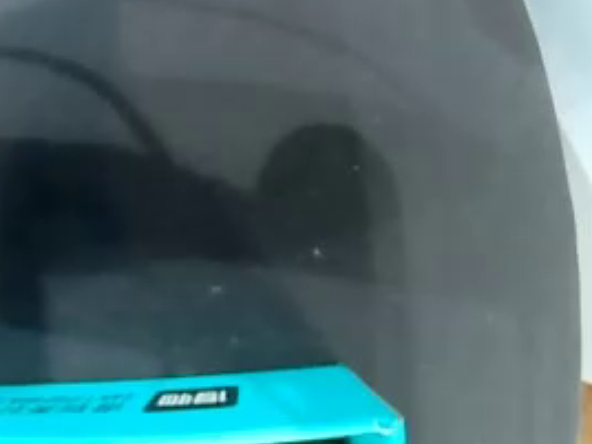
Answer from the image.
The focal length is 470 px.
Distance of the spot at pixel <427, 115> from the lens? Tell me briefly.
The distance from the camera to the spot at pixel <427, 115> is 38.0 cm.
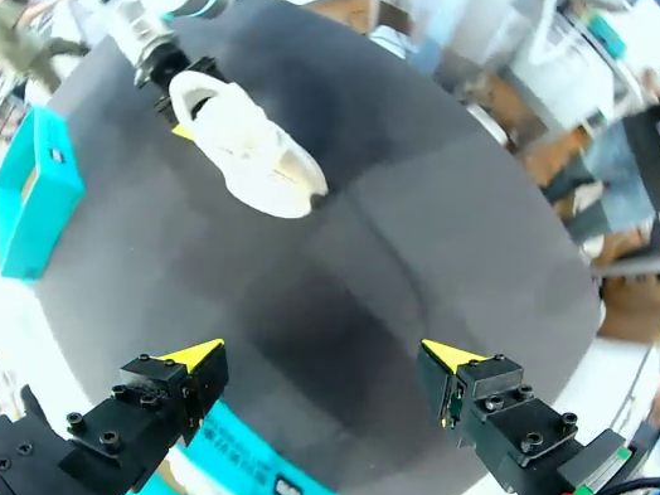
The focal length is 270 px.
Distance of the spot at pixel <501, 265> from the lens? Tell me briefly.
The distance from the camera to the spot at pixel <501, 265> is 36.7 cm.
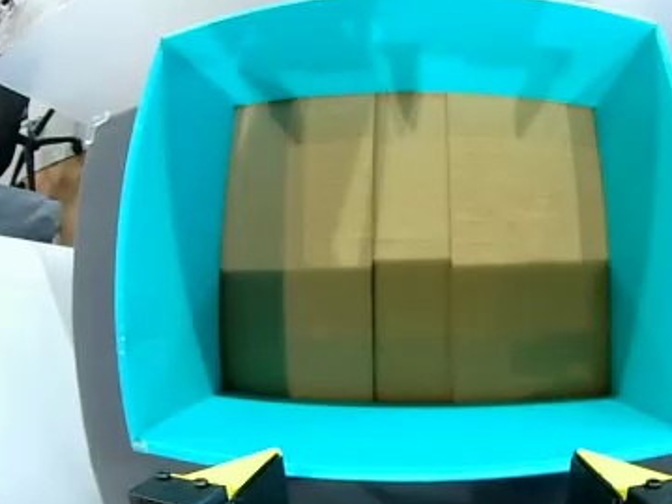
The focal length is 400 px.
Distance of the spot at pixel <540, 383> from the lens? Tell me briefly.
The distance from the camera to the spot at pixel <540, 383> is 28.8 cm.
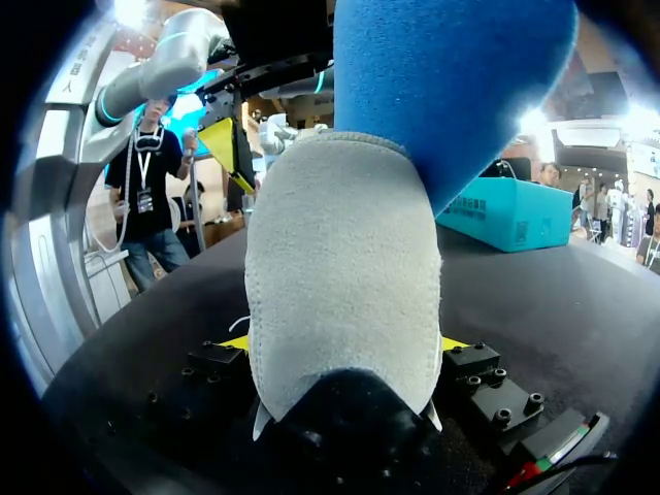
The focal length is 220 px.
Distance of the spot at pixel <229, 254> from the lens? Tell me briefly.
The distance from the camera to the spot at pixel <229, 254> is 41.8 cm.
